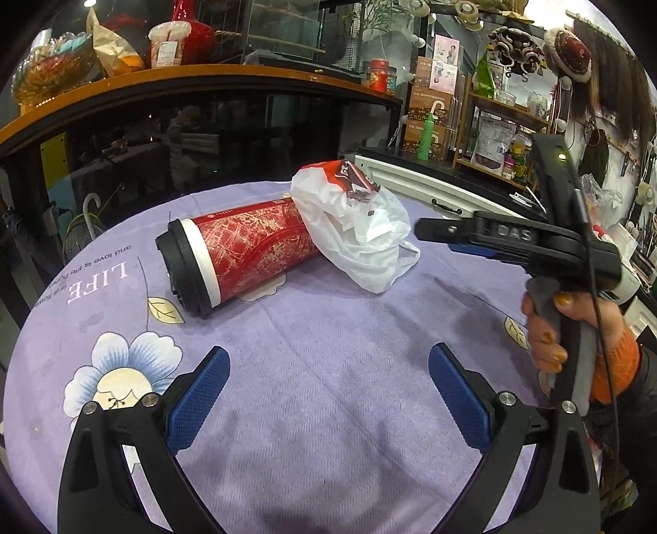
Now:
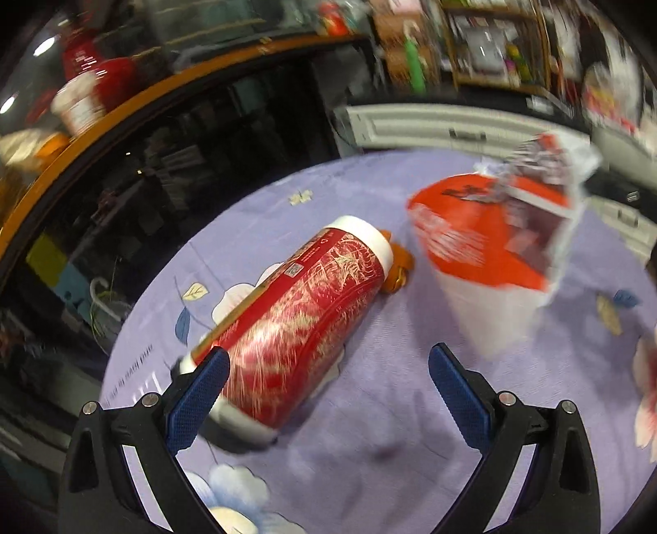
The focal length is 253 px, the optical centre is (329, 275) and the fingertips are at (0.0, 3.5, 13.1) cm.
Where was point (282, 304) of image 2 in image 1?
[264, 211]
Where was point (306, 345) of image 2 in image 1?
[268, 238]
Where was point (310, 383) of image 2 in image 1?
[258, 269]
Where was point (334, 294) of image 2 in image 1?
[297, 222]
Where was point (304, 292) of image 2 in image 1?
[280, 211]
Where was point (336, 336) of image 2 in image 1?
[287, 249]
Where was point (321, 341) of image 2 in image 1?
[278, 243]
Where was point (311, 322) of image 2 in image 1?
[277, 227]
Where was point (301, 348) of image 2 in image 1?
[264, 238]
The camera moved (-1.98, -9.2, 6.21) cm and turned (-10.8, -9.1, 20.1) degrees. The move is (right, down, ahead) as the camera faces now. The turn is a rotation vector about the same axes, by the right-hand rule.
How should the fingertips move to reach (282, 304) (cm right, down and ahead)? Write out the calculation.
Match in image 1: (264, 211)
Lens distortion: small
With the camera's turn undone = (264, 211) rotated by (10.8, 9.1, -20.1) degrees = (276, 182)
Parallax in y = 182 - 304 = -122 px
Pixels from centre = 182 - 275 = -93 px
Depth = (focal length × move down - pixels from centre × move ahead) / parallax = (253 × (-9.2) - (-93) × 6.21) / (-122) = (-2327.6 - (-577.53)) / (-122) = -1750.07 / (-122) = 14.3 cm
Right of the camera = (x - centre x) × depth / focal length = (282 - 329) × 14.3 / 253 = -2.7 cm
Down from the camera = (y - centre y) × depth / focal length = (304 - 275) × 14.3 / 253 = 1.6 cm
From the fingertips = (right, down, depth) - fingertips = (-2.7, 1.6, 14.3) - (0.0, 3.5, 13.1) = (-2.7, -1.9, 1.2) cm
Would the fingertips close on that exact spot? no
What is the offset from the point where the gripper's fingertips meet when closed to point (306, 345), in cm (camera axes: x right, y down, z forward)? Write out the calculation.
Match in image 1: (268, 238)
Lens distortion: small
With the camera's turn undone = (268, 238) rotated by (10.8, 9.1, -20.1) degrees = (290, 207)
Parallax in y = 207 - 345 = -138 px
Pixels from centre = 207 - 275 = -68 px
Depth = (focal length × move down - pixels from centre × move ahead) / parallax = (253 × (-9.2) - (-68) × 6.21) / (-138) = (-2327.6 - (-422.28)) / (-138) = -1905.32 / (-138) = 13.8 cm
Right of the camera = (x - centre x) × depth / focal length = (306 - 329) × 13.8 / 253 = -1.3 cm
Down from the camera = (y - centre y) × depth / focal length = (345 - 275) × 13.8 / 253 = 3.8 cm
From the fingertips = (right, down, depth) - fingertips = (-1.3, 3.8, 13.8) - (0.0, 3.5, 13.1) = (-1.3, 0.3, 0.7) cm
Would the fingertips close on that exact spot? maybe
